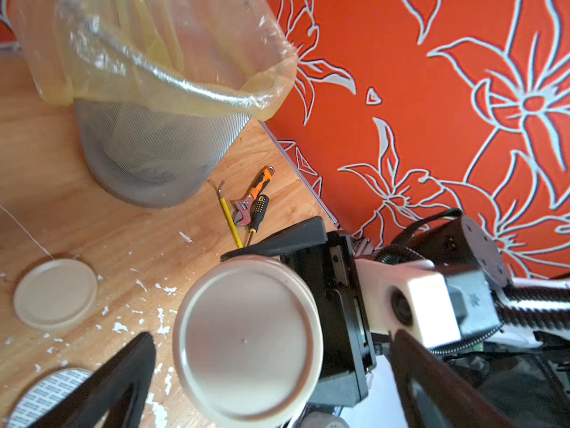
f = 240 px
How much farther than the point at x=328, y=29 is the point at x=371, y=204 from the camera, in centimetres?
13.8
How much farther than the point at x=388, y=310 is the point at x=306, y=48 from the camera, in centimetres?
49.9
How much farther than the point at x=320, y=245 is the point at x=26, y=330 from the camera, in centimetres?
8.0
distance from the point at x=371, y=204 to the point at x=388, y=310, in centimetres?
62.5
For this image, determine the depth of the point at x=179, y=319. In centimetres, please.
11.3
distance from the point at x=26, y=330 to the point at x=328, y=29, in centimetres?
76.8
